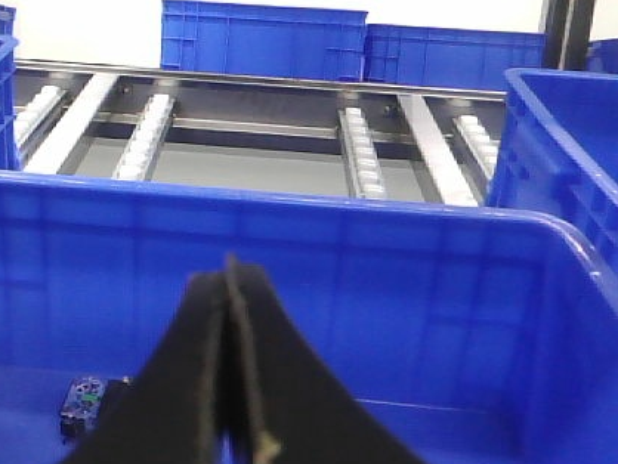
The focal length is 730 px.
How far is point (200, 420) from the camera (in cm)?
7.4
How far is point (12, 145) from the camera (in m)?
0.816
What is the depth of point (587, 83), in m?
0.771
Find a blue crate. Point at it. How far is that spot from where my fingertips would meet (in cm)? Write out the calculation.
Where the fingertips would meet: pixel (231, 324), depth: about 11.7 cm
Blue crate: pixel (241, 39), depth: about 153.1 cm
Forward = object depth - fingertip depth = 153.1 - 11.7 = 141.4 cm
Right of the fingertips: about 5.7 cm
Down from the fingertips: about -21.3 cm
Distance = sqrt(forward^2 + right^2 + down^2) = sqrt(141.4^2 + 5.7^2 + (-21.3)^2) = 143.1 cm
